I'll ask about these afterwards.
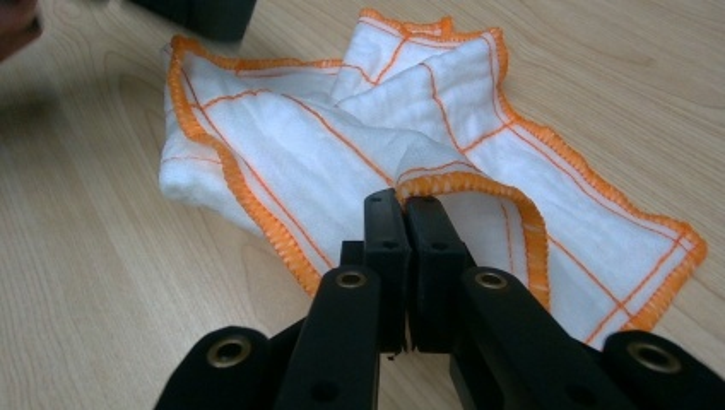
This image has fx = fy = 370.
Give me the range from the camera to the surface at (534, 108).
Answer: 18.8 cm
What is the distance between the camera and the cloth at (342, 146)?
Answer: 13.9 cm
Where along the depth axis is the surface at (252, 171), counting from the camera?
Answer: 13.1 cm
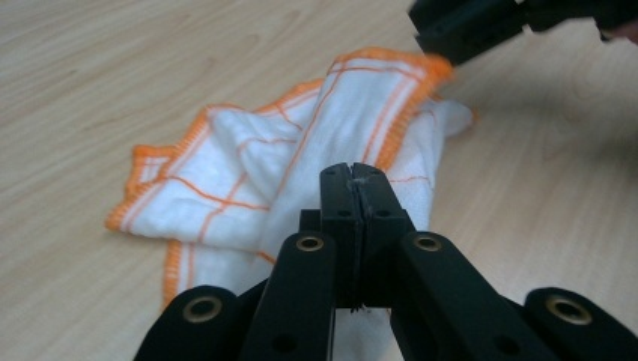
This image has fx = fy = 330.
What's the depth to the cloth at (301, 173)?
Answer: 12.2 cm
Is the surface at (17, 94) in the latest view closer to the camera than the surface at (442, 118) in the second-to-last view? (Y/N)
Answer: N
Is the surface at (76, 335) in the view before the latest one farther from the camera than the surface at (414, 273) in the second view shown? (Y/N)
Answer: Y
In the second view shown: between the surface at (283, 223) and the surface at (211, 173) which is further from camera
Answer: The surface at (211, 173)
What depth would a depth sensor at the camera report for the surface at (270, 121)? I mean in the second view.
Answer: 19.6 cm
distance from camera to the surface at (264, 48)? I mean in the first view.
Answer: 22.7 cm
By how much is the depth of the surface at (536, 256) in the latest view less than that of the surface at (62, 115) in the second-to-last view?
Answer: 4.9 cm
